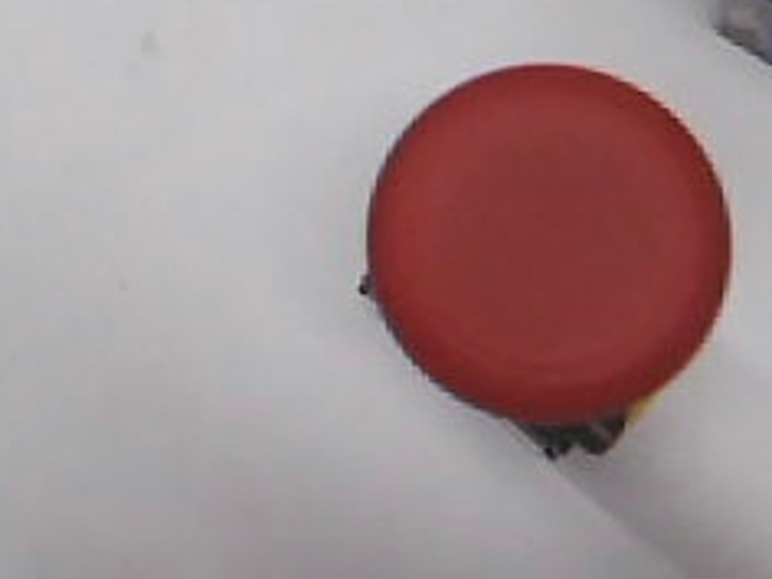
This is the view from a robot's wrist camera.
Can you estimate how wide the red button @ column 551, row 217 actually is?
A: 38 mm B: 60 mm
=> A: 38 mm
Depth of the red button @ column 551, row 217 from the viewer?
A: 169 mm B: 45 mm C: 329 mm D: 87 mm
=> A: 169 mm
